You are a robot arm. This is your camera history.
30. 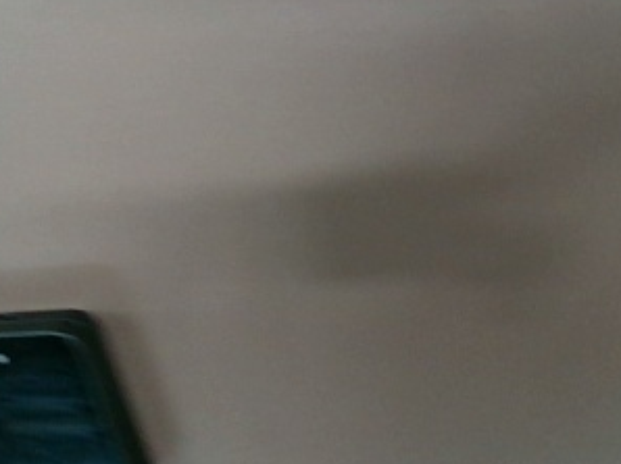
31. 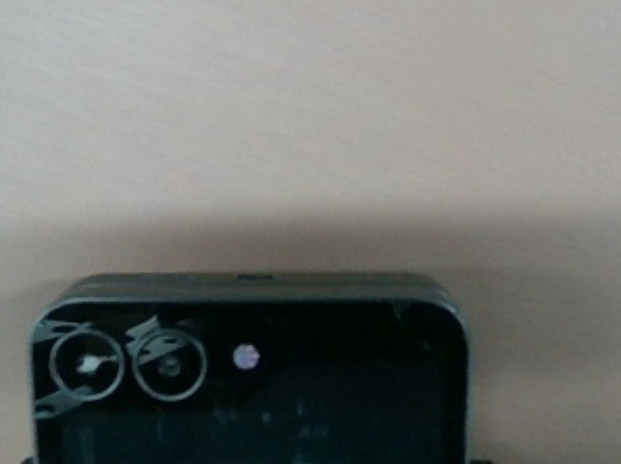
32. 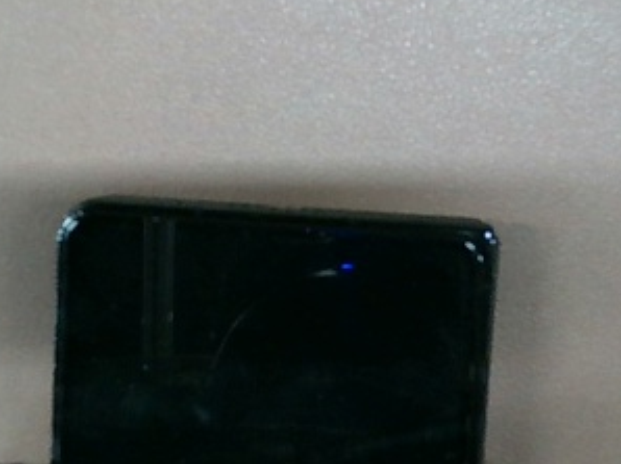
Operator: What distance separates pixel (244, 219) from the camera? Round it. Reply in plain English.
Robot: Its depth is about 0.13 m.
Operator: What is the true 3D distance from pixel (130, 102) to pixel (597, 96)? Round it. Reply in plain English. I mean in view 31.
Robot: About 0.09 m apart.
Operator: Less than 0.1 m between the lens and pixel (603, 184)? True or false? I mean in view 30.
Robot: False.
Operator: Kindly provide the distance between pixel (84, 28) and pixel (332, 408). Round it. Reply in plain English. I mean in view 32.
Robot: Roughly 0.08 m.
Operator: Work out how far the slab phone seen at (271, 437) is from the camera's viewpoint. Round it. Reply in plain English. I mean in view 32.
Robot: Looks like 0.13 m.
